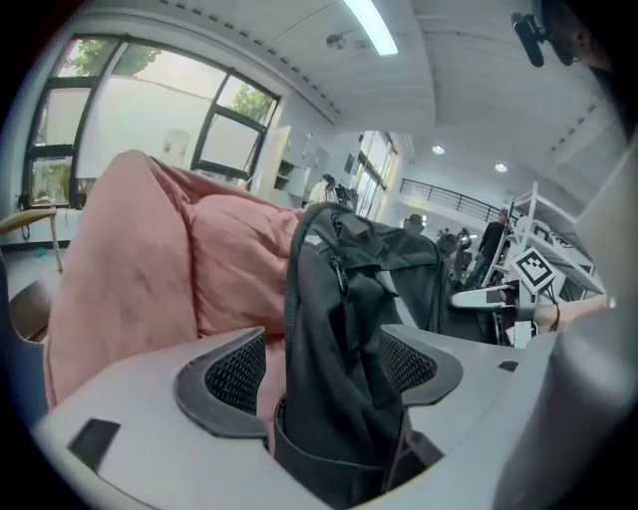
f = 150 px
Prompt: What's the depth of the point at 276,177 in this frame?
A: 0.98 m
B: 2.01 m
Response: B

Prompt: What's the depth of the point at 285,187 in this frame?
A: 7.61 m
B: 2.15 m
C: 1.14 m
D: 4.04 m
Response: B

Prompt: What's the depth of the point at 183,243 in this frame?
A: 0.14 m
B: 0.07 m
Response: A

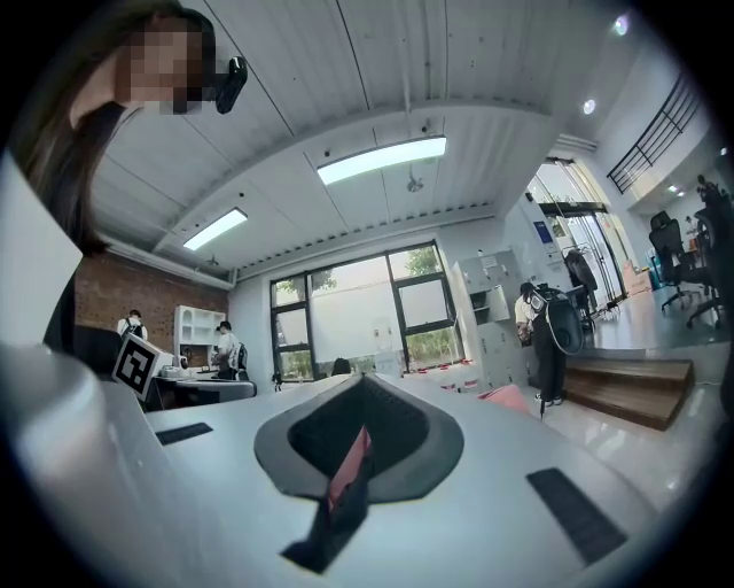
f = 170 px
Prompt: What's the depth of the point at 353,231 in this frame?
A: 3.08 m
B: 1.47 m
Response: A

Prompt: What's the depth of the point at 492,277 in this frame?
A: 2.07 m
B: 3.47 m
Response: A

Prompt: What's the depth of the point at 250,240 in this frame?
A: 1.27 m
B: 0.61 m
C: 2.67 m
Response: C

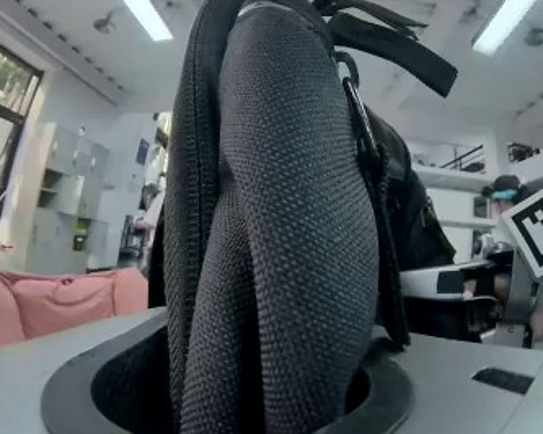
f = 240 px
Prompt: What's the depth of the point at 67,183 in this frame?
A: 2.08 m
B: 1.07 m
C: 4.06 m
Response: A

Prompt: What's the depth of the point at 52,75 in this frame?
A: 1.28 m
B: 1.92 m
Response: B

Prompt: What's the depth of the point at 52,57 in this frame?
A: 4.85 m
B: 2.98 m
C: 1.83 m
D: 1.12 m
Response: C

